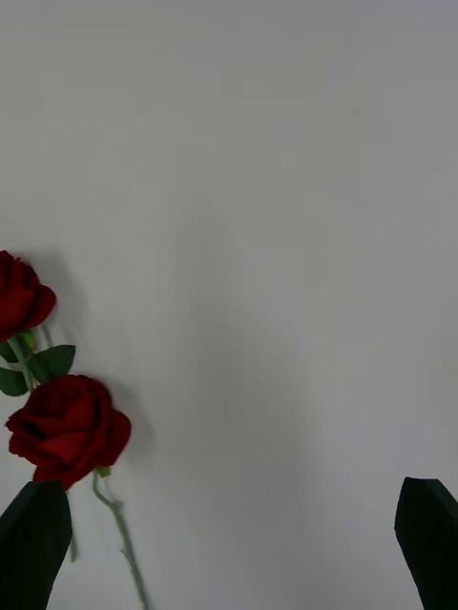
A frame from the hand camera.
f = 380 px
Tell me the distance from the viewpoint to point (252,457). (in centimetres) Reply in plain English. It's about 30.3 cm away.
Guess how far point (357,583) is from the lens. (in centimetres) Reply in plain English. The depth is 30.1 cm.
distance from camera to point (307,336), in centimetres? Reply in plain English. Around 26.3 cm.
